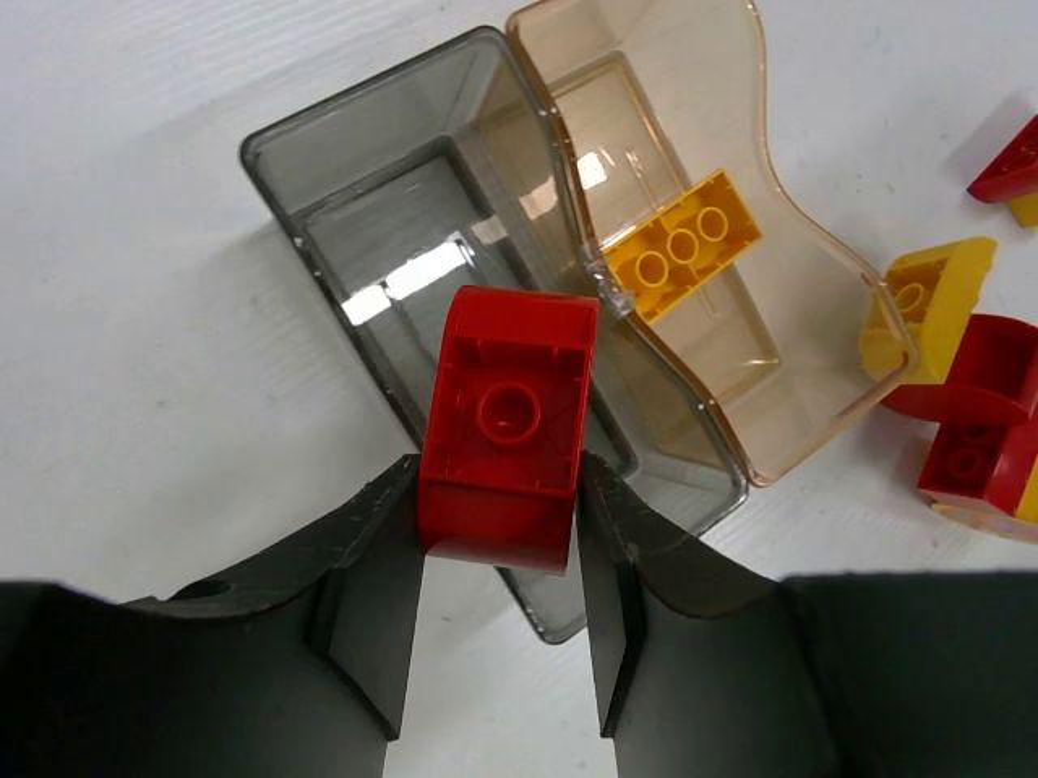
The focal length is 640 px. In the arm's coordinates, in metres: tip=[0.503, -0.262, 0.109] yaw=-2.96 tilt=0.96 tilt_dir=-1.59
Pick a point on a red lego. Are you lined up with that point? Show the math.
Red lego: pixel (505, 414)
Going straight down, the gripper lands at: (498, 467)
Gap right in the image ≈ -0.003 m
Gap up in the image ≈ 0.012 m
Image right, in the arm's axes = (cos(yaw), sin(yaw)) = (cos(-2.96), sin(-2.96)) = (-0.984, -0.181)
Image up, in the arm's axes = (-sin(yaw), cos(yaw)) = (0.181, -0.984)
Move = gap right · image right + gap up · image up = -0.003 · (-0.984, -0.181) + 0.012 · (0.181, -0.984) = (0.005, -0.011) m
Goal = tip + move = (0.503, -0.262) + (0.005, -0.011) = (0.508, -0.273) m
Length of the move = √(0.005² + (-0.011)²) = 0.012 m
Lined up (within 0.02 m)? 0.012 < 0.02, so yes
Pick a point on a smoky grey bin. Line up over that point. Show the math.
Smoky grey bin: pixel (381, 219)
Going straight down, the gripper lands at: (498, 467)
Gap right in the image ≈ -0.022 m
Gap up in the image ≈ 0.083 m
Image right, in the arm's axes = (cos(yaw), sin(yaw)) = (cos(-2.96), sin(-2.96)) = (-0.984, -0.181)
Image up, in the arm's axes = (-sin(yaw), cos(yaw)) = (0.181, -0.984)
Move = gap right · image right + gap up · image up = -0.022 · (-0.984, -0.181) + 0.083 · (0.181, -0.984) = (0.037, -0.078) m
Goal = tip + move = (0.503, -0.262) + (0.037, -0.078) = (0.540, -0.340) m
Length of the move = √(0.037² + (-0.078)²) = 0.086 m
Already lined up (within 0.02 m)? 0.086 ≥ 0.02, so no
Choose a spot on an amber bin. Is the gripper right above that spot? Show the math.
Amber bin: pixel (795, 347)
Going straight down, the gripper lands at: (498, 467)
Gap right in the image ≈ 0.156 m
Gap up in the image ≈ 0.043 m
Image right, in the arm's axes = (cos(yaw), sin(yaw)) = (cos(-2.96), sin(-2.96)) = (-0.984, -0.181)
Image up, in the arm's axes = (-sin(yaw), cos(yaw)) = (0.181, -0.984)
Move = gap right · image right + gap up · image up = 0.156 · (-0.984, -0.181) + 0.043 · (0.181, -0.984) = (-0.146, -0.071) m
Goal = tip + move = (0.503, -0.262) + (-0.146, -0.071) = (0.357, -0.333) m
Length of the move = √((-0.146)² + (-0.071)²) = 0.162 m
Lined up (within 0.02 m)? 0.162 ≥ 0.02, so no
